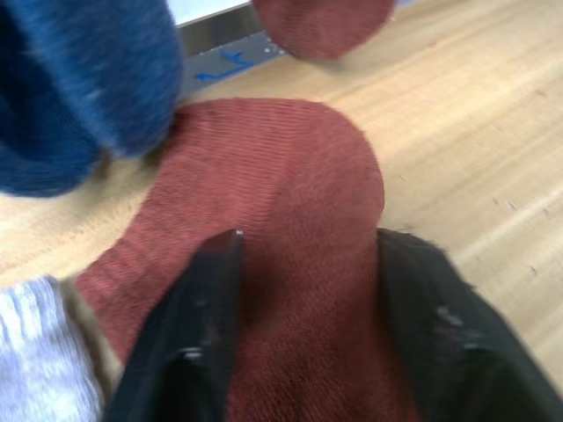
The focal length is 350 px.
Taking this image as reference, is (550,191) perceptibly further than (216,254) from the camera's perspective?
Yes

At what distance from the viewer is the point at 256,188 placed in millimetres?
103

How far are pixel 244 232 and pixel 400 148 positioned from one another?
0.068 m

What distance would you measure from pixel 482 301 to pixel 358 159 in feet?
0.169

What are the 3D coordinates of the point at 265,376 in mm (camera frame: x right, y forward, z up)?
(-3, 81, -40)

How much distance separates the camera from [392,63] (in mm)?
143

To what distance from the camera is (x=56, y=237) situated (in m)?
0.111

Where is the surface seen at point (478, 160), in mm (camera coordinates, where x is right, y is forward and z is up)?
(73, 126, 18)

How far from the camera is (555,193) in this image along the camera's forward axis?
121mm

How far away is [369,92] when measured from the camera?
13.6 centimetres

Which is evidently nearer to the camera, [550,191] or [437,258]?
[437,258]

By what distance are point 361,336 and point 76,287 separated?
75 mm

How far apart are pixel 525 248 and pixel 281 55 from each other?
11.5 centimetres

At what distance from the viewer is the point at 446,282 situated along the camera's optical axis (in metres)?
0.071

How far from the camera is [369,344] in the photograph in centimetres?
8.4

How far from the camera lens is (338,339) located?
83 mm

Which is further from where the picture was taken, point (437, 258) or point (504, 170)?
point (504, 170)

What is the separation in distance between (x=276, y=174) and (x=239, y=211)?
16 mm

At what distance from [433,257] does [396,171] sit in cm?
5.1

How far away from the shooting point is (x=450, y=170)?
12.4cm

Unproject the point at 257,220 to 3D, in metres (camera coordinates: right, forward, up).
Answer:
(-0.006, 0.099, -0.003)
